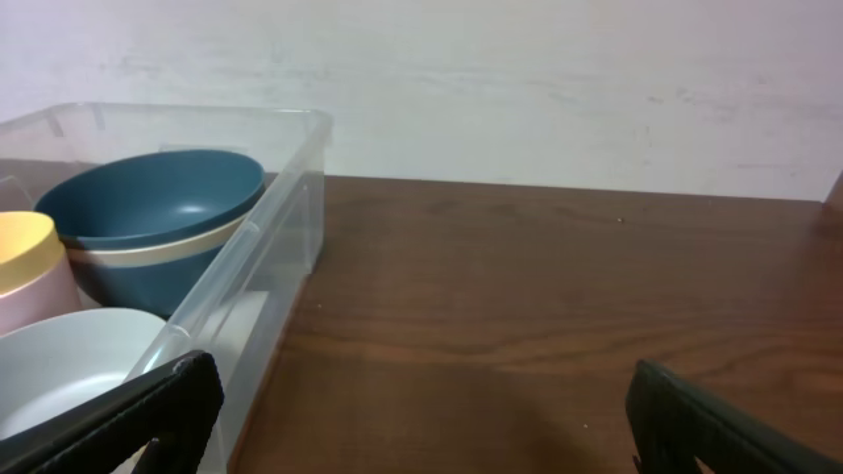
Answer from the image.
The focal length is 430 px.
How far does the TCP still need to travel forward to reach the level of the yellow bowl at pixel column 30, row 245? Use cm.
14.4 cm
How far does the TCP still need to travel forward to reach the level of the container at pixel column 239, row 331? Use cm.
11.8 cm
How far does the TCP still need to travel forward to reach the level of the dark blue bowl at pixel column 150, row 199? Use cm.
29.7 cm
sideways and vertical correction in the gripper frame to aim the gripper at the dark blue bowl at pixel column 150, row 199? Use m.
0.249 m left, then 0.062 m down
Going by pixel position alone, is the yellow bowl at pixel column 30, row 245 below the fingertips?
no
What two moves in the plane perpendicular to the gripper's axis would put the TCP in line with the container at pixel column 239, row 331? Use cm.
9.9 cm left, then 7.4 cm down
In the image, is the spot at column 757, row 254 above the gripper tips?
yes
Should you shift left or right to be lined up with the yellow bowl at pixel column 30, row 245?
left
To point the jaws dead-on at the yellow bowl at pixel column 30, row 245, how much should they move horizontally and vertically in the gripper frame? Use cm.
22.1 cm left, then 3.4 cm down
